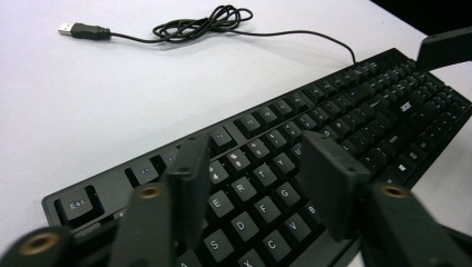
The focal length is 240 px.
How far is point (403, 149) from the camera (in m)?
0.219
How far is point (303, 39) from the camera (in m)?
0.337
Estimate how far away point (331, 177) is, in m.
0.078
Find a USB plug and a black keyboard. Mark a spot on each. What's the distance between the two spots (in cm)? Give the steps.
USB plug: at (80, 30), depth ≈ 23.4 cm
Black keyboard: at (382, 107), depth ≈ 24.4 cm
Gap across the image ≈ 30.9 cm
Depth gap = 24.4 − 23.4 = 1.0 cm
Distance = √(gap across the image² + depth gap²) = √(30.9² + 1.0²) = 30.9 cm
